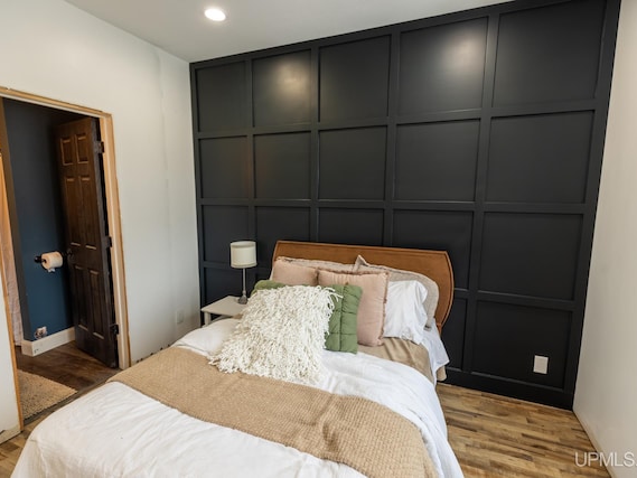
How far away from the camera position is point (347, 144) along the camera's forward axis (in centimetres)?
271

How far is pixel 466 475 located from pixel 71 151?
375 centimetres

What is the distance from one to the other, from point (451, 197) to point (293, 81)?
1.65 metres

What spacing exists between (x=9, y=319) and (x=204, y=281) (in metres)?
1.62

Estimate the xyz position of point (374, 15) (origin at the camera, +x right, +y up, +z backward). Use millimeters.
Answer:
(399, 1594, -2332)

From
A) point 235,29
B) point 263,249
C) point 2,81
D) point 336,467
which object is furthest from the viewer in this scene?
point 263,249

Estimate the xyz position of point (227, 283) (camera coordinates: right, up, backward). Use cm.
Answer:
(-93, -46, -339)

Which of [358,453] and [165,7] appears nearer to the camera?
[358,453]

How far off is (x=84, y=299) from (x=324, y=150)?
2606 millimetres

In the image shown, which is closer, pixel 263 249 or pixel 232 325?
pixel 232 325

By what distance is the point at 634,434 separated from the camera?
1.60m

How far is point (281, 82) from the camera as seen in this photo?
2.87 m

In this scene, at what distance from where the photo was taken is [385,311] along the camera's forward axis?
2.01 meters

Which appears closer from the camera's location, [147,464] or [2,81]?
[147,464]

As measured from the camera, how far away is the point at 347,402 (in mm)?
1356

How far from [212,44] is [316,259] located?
204 centimetres

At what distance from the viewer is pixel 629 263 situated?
5.68 feet

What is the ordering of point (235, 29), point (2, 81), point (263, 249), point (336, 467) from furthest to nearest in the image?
point (263, 249)
point (235, 29)
point (2, 81)
point (336, 467)

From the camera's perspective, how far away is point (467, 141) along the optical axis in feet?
7.77

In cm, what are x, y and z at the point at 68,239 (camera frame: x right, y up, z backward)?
(-240, 0, -317)

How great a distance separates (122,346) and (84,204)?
126cm

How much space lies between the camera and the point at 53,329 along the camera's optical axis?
10.7 ft

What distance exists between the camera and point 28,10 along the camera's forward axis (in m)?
2.03
